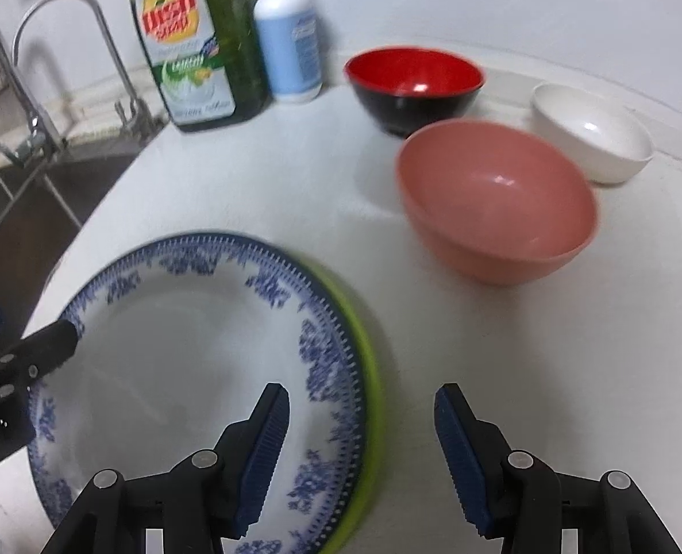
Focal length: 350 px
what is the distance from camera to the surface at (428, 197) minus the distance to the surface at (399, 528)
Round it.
Roughly 4 inches

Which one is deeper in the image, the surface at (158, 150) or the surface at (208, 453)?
The surface at (158, 150)

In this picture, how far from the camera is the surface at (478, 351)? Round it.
Roughly 7 inches

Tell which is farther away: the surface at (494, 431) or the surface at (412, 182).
The surface at (412, 182)

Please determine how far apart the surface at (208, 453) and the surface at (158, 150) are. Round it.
Roughly 15 inches

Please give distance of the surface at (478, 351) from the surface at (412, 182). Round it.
Roughly 4 inches

